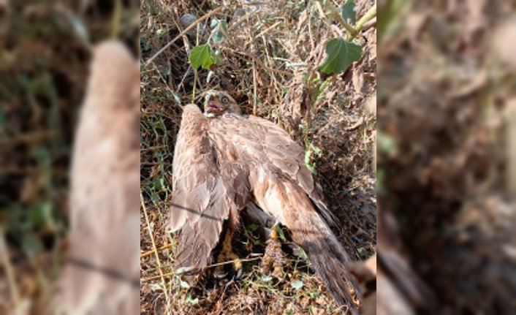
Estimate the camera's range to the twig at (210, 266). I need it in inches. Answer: 64.1 in
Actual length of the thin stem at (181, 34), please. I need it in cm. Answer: 16.8 cm
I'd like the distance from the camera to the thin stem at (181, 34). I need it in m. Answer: 1.465 m
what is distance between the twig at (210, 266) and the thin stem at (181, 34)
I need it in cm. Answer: 45.8 cm
